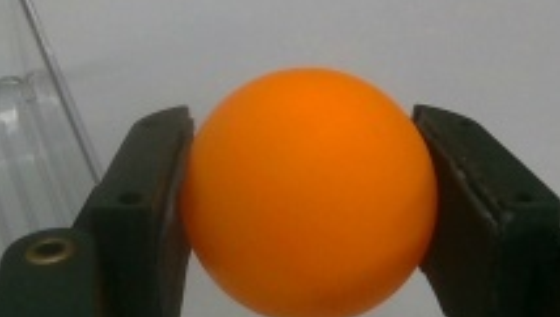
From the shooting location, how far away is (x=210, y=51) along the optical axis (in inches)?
10.99

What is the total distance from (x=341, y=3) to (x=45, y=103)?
0.170 meters

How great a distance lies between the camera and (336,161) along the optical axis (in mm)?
70

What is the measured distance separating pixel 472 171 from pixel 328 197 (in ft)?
0.058

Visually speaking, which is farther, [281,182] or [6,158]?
[6,158]

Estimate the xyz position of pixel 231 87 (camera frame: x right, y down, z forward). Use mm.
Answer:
(-24, -34, 270)

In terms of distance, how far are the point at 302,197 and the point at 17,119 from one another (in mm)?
202

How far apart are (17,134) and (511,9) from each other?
0.948 feet

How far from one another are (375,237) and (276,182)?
1.4cm

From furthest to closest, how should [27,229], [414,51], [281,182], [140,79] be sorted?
[414,51] → [140,79] → [27,229] → [281,182]

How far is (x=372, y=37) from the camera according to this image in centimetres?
30.9

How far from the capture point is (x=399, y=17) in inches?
12.69

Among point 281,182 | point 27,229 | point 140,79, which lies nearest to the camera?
point 281,182

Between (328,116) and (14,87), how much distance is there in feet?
0.699

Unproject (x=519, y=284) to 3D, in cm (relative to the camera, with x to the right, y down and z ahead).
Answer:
(2.8, 1.4, 6.9)

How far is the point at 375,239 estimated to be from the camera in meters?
0.073

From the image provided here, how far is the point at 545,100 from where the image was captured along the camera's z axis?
1.010 ft

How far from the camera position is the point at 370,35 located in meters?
0.309

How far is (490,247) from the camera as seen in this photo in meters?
0.065

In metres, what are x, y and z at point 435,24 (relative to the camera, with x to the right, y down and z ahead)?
(0.088, -0.077, 0.325)

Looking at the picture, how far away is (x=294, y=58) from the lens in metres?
0.288

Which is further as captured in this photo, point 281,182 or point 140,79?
point 140,79
